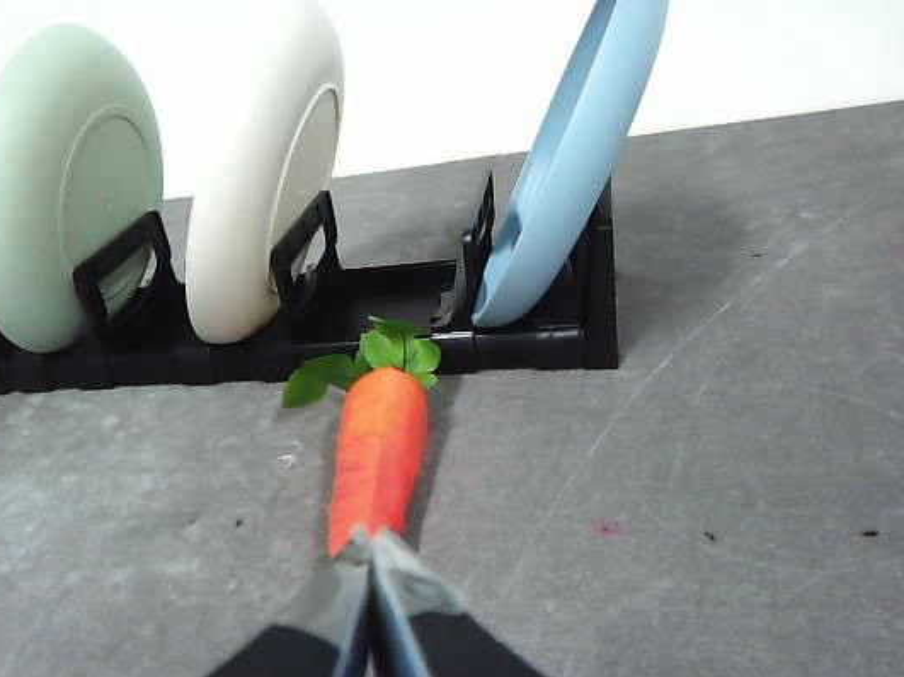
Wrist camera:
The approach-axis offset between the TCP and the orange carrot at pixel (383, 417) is 19.6 cm.
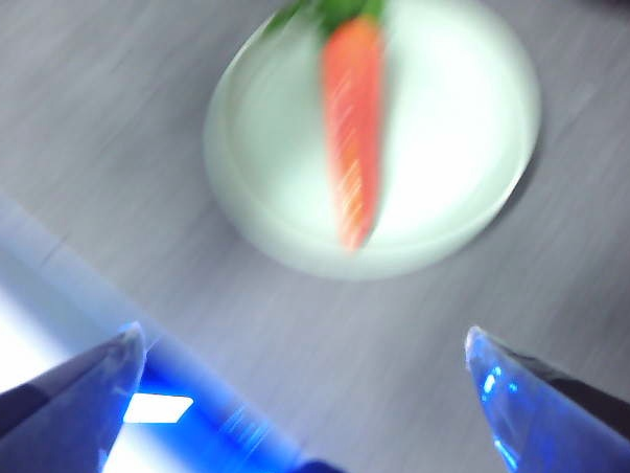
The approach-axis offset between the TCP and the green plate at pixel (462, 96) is 21.1 cm.
